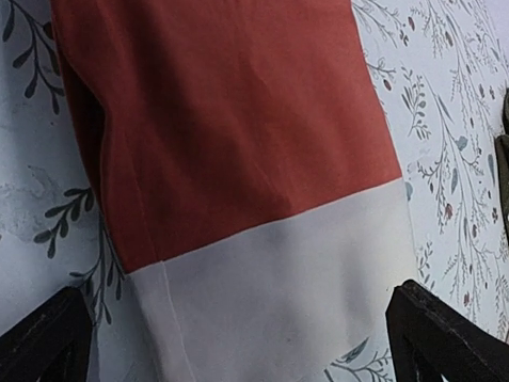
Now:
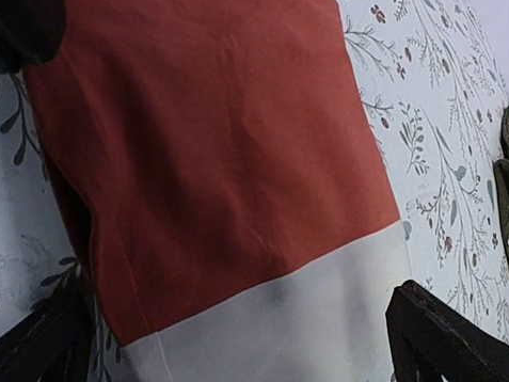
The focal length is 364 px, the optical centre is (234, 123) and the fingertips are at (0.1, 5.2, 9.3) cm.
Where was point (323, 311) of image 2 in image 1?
[325, 259]
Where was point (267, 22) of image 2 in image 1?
out of view
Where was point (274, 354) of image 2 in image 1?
[275, 299]
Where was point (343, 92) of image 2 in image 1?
[347, 50]
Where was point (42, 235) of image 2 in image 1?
[49, 166]
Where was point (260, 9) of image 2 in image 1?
out of view
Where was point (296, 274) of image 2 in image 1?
[299, 218]
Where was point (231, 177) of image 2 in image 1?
[238, 114]
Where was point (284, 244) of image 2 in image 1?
[289, 187]
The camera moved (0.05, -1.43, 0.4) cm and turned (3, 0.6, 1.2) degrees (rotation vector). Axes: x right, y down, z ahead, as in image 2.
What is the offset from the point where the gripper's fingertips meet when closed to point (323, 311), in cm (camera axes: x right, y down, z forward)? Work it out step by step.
Same point in image 1: (325, 259)
Lens distortion: too large to triangulate
Depth ~ 14.0 cm
Right of the camera ~ 3.9 cm
Down from the camera ~ 8.1 cm
Offset = (right, down, depth) - fingertips = (3.9, 8.1, 14.0) - (0.1, 5.2, 9.3) = (3.8, 2.9, 4.7) cm
Would closing now pinch that exact spot? no
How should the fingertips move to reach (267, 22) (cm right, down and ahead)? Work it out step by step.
Same point in image 1: out of view, so can't triangulate
Depth ~ 16.7 cm
Right of the camera = (x - centre x) * depth / focal length = (267 - 234) * 16.7 / 364 = 1.5 cm
Down from the camera = (y - centre y) * depth / focal length = (22 - 123) * 16.7 / 364 = -4.6 cm
Offset = (right, down, depth) - fingertips = (1.5, -4.6, 16.7) - (0.1, 5.2, 9.3) = (1.4, -9.8, 7.4) cm
Would closing now pinch that exact spot? no
